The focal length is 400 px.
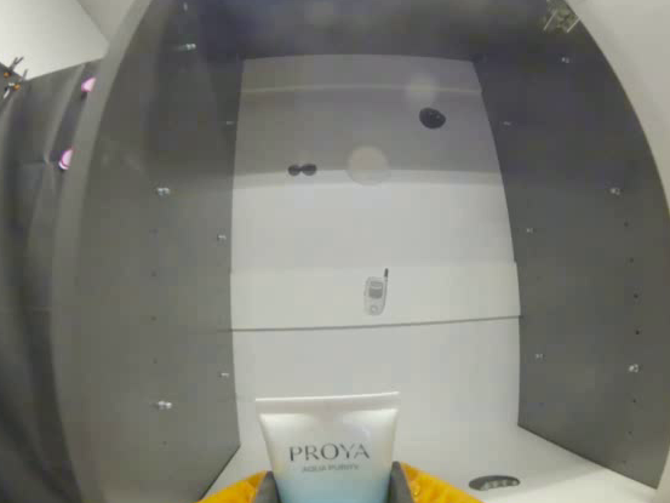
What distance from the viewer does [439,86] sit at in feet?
1.875

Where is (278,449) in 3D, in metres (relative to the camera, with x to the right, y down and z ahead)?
(-0.020, 0.079, 0.120)

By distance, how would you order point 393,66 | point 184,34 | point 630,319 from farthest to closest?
point 393,66 > point 184,34 > point 630,319

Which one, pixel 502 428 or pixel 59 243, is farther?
pixel 502 428

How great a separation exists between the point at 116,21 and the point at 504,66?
255.0 cm

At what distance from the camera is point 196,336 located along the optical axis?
1.122 ft

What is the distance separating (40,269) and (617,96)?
1033mm

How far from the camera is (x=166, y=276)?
0.928 feet

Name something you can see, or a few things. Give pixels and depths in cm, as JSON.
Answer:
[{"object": "white cabinet floor", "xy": [563, 495], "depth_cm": 22.3}]

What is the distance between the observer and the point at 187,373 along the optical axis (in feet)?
0.994

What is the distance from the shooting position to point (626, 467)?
0.218m

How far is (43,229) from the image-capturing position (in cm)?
71.7

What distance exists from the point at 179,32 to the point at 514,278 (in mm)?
518

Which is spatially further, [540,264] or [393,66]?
[393,66]

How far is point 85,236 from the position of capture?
174 millimetres

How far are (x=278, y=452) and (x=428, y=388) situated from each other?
38.3cm

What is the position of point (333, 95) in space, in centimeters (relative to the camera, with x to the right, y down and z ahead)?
(-0.1, -27.9, 56.3)

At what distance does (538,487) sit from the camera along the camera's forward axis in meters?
0.250
